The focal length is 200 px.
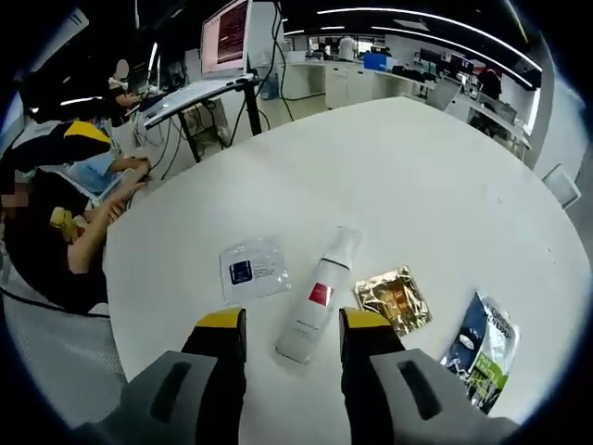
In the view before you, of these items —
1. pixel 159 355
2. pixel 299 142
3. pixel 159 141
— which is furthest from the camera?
pixel 159 141

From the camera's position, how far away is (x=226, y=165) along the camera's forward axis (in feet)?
1.062

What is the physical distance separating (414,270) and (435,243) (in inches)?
1.99

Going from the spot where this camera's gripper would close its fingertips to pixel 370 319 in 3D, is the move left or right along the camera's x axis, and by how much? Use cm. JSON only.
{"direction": "right", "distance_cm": 2.6}

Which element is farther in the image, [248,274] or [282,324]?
[248,274]

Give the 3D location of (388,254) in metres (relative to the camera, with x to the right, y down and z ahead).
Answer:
(0.098, 0.033, 0.184)

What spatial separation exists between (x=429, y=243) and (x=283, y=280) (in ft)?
0.550

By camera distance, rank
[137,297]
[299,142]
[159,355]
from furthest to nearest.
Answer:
[299,142], [137,297], [159,355]

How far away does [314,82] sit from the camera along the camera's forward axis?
284.9cm

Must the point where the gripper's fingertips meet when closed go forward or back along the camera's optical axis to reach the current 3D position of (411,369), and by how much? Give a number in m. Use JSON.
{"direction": "back", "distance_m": 0.086}

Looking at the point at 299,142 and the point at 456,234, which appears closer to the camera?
the point at 456,234

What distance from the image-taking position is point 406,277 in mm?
164

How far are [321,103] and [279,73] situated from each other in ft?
3.101

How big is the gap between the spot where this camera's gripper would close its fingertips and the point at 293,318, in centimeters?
1.8

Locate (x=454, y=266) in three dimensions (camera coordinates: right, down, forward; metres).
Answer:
(0.180, 0.049, 0.160)

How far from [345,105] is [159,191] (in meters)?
2.642

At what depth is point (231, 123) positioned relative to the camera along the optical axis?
1.682 m

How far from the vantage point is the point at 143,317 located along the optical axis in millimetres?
152

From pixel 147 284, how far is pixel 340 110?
22.88 inches

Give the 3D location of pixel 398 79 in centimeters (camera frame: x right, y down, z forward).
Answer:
(135.1, -184.4, 173.4)

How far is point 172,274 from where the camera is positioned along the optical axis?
0.615 ft

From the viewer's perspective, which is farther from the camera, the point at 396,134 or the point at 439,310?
the point at 396,134

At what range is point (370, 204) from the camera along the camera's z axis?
0.232 m

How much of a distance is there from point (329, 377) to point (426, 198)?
25.1 cm

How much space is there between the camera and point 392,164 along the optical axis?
11.32 inches

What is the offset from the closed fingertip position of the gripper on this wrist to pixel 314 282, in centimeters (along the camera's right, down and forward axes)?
(0.5, -1.0, 1.8)

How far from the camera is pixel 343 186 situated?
25.7 cm
